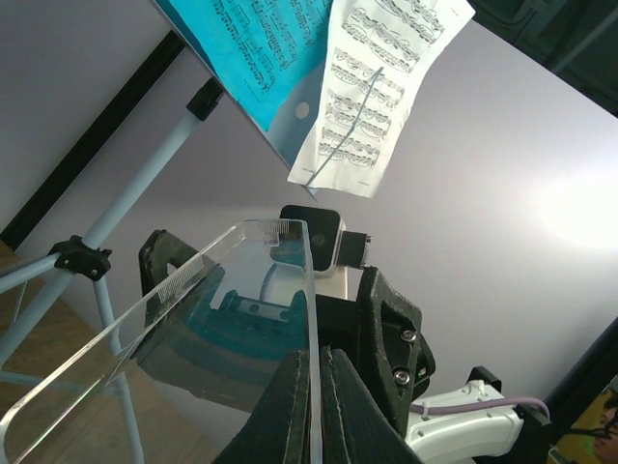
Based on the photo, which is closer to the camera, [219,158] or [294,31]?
[294,31]

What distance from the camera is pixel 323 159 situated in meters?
0.48

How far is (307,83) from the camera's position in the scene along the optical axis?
43.0 cm

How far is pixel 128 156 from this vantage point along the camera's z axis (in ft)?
2.60

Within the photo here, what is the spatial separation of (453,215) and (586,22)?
2.27m

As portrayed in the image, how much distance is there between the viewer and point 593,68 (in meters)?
2.15

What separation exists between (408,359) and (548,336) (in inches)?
25.83

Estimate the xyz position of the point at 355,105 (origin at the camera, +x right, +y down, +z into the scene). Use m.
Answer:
(0.056, -0.170, 0.496)

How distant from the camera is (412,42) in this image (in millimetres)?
494

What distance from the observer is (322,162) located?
0.48 meters

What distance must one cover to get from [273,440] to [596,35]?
289.8 cm

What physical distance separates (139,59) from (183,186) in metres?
0.28

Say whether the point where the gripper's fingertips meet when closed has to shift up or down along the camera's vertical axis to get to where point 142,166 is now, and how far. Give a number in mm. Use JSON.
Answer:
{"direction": "up", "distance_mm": 110}

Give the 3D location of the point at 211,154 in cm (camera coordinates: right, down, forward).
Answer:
(-20.5, -16.5, 76.9)

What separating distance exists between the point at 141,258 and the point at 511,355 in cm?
72.7

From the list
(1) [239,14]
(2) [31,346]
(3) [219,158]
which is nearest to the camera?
(1) [239,14]

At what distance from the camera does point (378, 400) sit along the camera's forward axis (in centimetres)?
15.1

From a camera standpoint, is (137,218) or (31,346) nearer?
(31,346)

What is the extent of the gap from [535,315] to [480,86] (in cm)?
44.9

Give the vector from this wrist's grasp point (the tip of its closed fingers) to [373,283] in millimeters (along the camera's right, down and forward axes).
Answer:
(21, -17, 41)

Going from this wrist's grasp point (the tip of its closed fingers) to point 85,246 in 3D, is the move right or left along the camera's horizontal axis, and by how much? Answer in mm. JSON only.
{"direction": "left", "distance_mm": 251}

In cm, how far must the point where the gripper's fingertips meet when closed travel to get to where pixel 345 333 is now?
11.0

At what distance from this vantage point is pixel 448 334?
706 millimetres

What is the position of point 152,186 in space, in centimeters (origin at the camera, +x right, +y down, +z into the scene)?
(-33.0, -10.1, 77.4)

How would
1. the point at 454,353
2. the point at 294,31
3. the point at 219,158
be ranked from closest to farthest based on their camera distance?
the point at 294,31 < the point at 454,353 < the point at 219,158

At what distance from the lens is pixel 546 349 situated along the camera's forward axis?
69.0 cm
